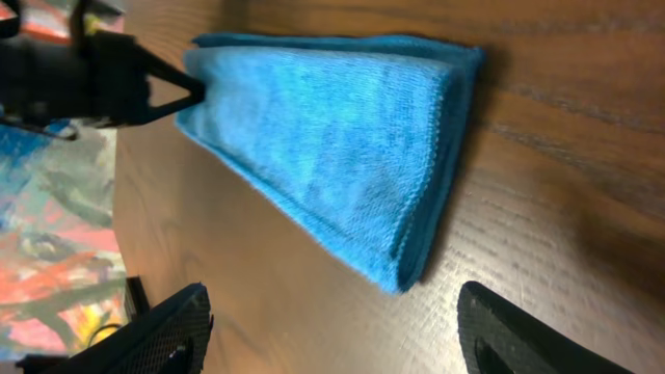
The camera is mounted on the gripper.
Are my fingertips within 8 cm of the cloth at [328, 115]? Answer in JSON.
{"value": false}
